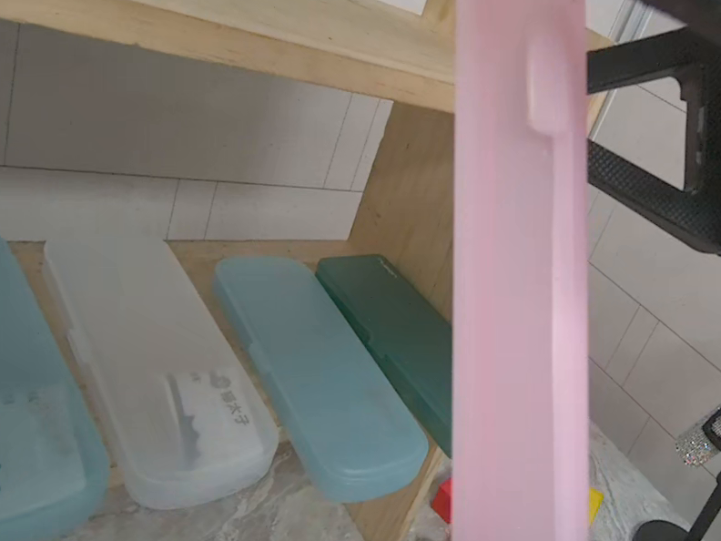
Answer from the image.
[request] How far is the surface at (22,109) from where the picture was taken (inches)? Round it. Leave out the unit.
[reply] 22
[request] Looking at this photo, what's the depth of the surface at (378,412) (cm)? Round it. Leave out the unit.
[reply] 40
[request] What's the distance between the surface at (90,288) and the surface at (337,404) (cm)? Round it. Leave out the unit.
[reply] 16
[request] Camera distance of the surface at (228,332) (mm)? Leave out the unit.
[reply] 452
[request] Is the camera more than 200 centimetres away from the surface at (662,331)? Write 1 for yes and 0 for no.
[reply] 0
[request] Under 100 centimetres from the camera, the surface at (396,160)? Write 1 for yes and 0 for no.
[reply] 1
